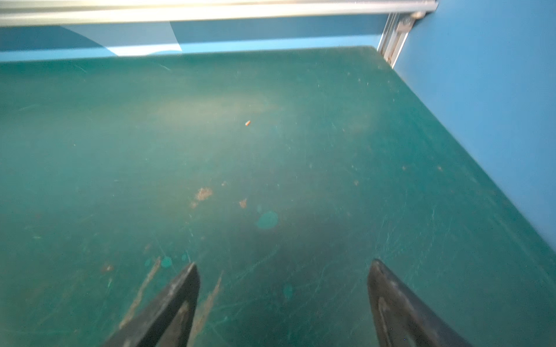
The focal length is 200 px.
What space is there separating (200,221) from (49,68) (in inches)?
15.73

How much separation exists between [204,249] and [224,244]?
17mm

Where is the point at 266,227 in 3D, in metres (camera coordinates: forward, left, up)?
(0.181, 0.010, -0.044)

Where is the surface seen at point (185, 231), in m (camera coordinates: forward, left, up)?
(0.179, 0.082, -0.047)

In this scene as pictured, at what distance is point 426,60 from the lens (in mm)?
320

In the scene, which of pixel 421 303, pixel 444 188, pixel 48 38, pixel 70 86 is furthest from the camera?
pixel 48 38

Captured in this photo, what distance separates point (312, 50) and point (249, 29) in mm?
125

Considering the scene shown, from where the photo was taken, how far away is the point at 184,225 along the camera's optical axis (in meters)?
0.182

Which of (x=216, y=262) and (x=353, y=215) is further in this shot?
(x=353, y=215)

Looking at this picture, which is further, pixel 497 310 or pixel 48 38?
pixel 48 38

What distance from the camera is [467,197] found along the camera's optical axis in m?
0.198

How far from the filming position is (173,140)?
0.782 ft

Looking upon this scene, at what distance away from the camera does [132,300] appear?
15.1 centimetres

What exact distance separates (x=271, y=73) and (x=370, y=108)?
16.8 cm

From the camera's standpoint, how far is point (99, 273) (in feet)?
0.526

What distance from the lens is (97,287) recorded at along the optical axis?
15.5cm

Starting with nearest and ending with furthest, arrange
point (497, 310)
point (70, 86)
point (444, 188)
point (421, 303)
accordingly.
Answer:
point (421, 303) < point (497, 310) < point (444, 188) < point (70, 86)

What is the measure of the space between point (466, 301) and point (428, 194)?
8.5 cm

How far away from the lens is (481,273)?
0.161 meters

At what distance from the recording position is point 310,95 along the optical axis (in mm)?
290

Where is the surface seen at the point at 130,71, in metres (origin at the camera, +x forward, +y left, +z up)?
(0.320, 0.246, 0.160)

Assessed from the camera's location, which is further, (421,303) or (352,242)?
(352,242)

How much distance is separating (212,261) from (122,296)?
0.212 feet
